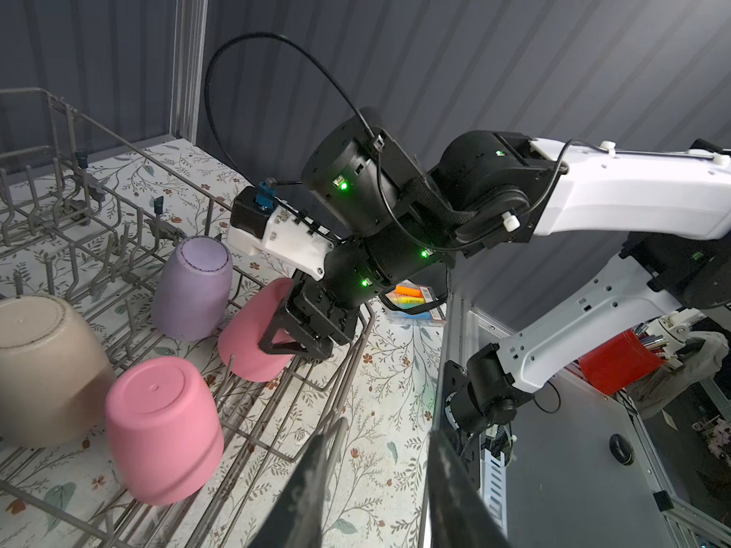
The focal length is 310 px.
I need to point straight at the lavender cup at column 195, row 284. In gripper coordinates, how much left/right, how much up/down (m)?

It's 0.180 m to the left and 0.059 m down.

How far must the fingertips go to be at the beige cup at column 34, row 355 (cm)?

The gap is 25.9 cm.

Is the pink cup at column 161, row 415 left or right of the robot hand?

Should be left.

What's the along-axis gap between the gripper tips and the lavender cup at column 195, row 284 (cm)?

Roughly 21.4 cm.

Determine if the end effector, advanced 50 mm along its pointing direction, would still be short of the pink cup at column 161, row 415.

yes

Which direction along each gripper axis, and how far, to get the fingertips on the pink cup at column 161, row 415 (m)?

The hand-frame displacement from the fingertips to the pink cup at column 161, row 415 is 0.151 m to the left, 0.094 m down and 0.094 m forward.

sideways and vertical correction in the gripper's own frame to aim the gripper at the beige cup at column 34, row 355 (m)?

To line the gripper up with the beige cup at column 34, row 355 in its own frame, it should move 0.231 m to the left and 0.051 m down.

